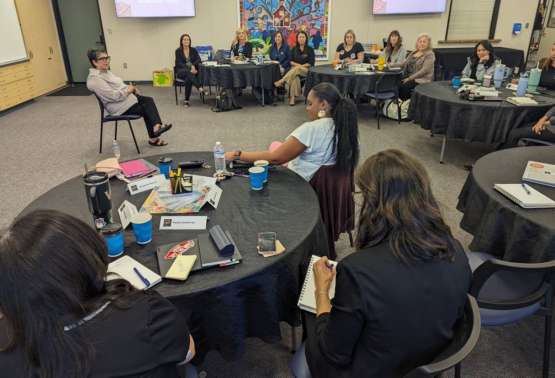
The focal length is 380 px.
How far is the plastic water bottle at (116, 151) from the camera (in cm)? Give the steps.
Edges: (114, 140), (118, 159)
Physical size across the line of sight ≈ 16.1 cm
Apparent size = √((118 - 114)² + (159 - 140)²) = 19 px
Distance from the camera = focal length · physical size / apparent size = 380 · 16.1 / 19 = 322.0 cm
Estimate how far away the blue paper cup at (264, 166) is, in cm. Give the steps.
Edges: (255, 161), (266, 181)
Physical size across the line of sight ≈ 13.1 cm
Apparent size = √((266 - 255)² + (181 - 161)²) = 23 px
Distance from the camera = focal length · physical size / apparent size = 380 · 13.1 / 23 = 216.4 cm
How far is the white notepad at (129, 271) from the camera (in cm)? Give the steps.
Edges: (109, 263), (159, 282)
Physical size across the line of sight ≈ 19.6 cm
Apparent size = √((159 - 109)² + (282 - 263)²) = 53 px
Distance from the camera = focal length · physical size / apparent size = 380 · 19.6 / 53 = 140.5 cm
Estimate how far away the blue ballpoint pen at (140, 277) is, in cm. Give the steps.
Edges: (134, 267), (149, 286)
Physical size across the line of sight ≈ 8.5 cm
Apparent size = √((149 - 134)² + (286 - 267)²) = 24 px
Distance from the camera = focal length · physical size / apparent size = 380 · 8.5 / 24 = 134.6 cm
